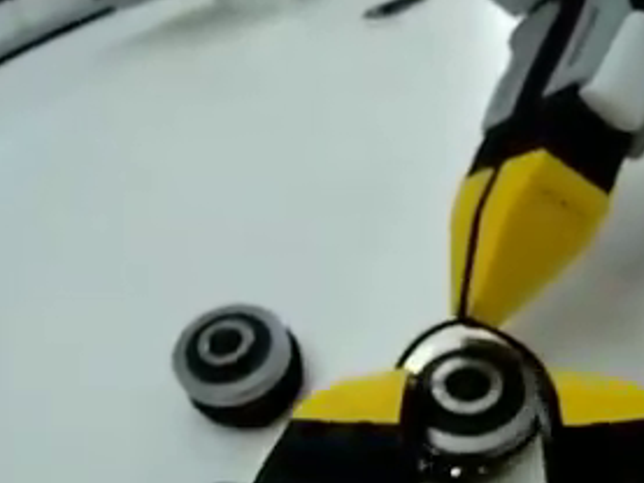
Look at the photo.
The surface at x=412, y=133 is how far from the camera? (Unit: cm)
29.5 cm.
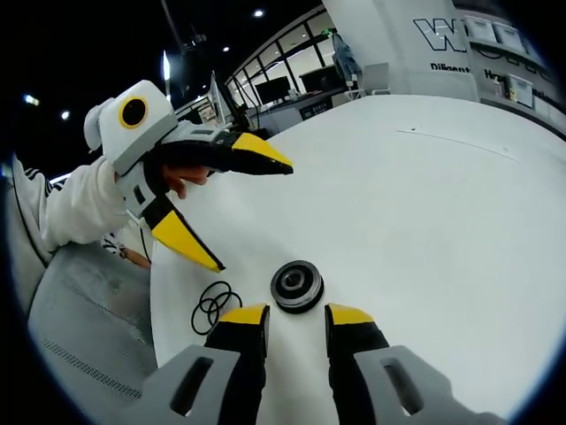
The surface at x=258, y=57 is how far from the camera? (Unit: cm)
343.3 cm.
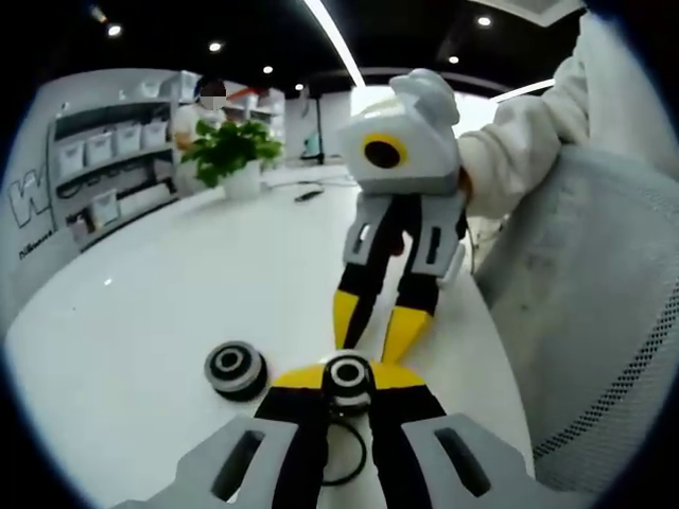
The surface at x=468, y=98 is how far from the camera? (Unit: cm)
356.8 cm.
